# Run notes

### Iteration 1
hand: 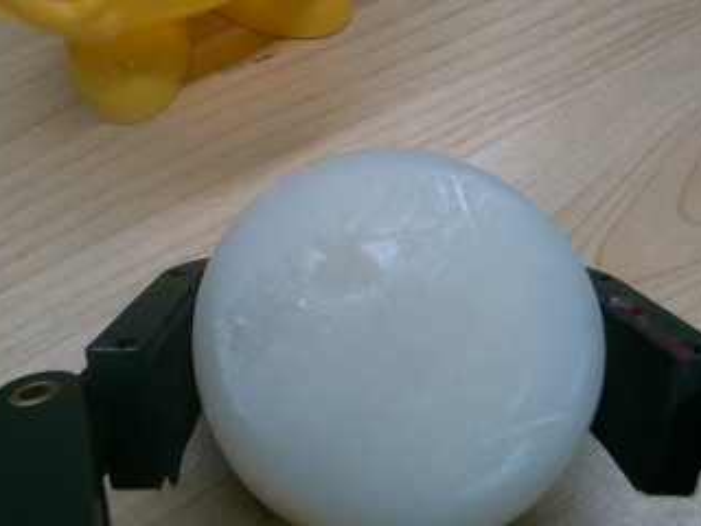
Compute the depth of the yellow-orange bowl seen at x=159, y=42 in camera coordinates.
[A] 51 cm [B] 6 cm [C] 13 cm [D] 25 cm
C

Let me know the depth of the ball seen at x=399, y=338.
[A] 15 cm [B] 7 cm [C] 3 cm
B

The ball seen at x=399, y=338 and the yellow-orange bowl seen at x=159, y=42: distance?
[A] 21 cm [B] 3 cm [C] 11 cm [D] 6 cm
C


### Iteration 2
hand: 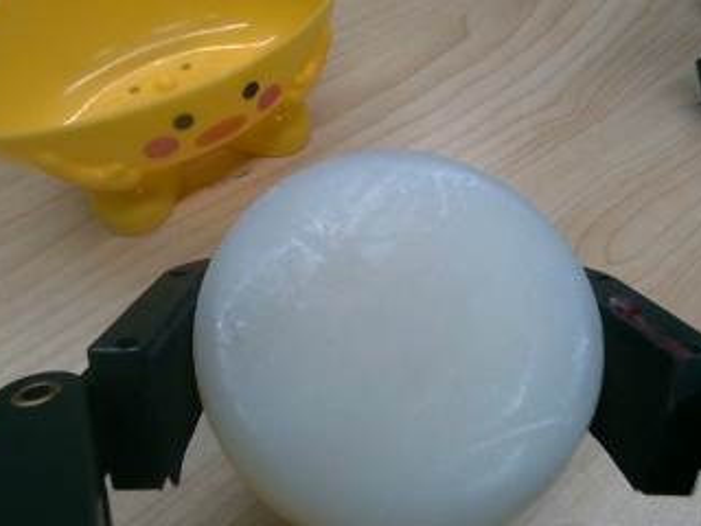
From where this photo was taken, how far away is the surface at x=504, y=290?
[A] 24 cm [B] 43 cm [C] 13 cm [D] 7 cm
D

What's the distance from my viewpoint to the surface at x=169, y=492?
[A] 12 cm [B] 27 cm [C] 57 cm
A


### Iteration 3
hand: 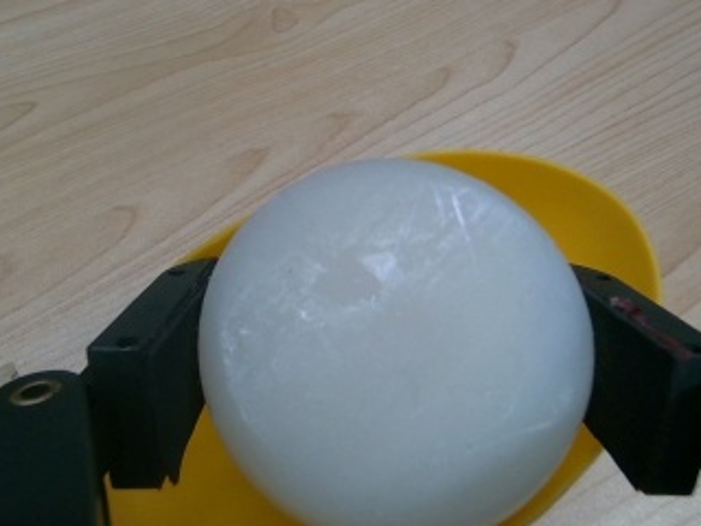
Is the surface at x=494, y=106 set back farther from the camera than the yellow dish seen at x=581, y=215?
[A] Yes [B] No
A


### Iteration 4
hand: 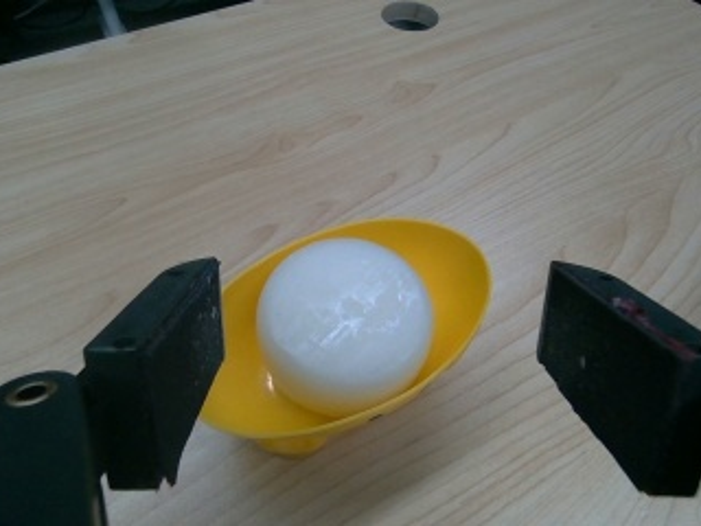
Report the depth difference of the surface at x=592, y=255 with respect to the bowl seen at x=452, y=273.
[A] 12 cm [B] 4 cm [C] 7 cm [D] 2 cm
C

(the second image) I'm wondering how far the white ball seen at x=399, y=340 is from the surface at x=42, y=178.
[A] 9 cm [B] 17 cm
B

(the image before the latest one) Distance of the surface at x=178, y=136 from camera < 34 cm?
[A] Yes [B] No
A

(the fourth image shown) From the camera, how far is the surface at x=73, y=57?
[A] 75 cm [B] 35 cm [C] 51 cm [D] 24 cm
B

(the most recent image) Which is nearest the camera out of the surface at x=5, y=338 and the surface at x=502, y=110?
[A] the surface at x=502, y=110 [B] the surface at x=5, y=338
B

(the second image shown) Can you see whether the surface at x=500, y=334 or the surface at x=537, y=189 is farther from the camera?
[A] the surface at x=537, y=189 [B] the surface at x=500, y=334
A

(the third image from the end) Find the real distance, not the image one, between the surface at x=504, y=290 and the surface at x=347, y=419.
3 cm

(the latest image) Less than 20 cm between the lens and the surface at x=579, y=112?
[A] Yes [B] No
B

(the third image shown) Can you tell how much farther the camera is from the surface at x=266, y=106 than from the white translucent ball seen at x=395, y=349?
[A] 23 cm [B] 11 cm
B

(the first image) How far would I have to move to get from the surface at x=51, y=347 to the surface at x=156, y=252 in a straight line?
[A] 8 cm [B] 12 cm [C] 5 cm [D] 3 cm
D

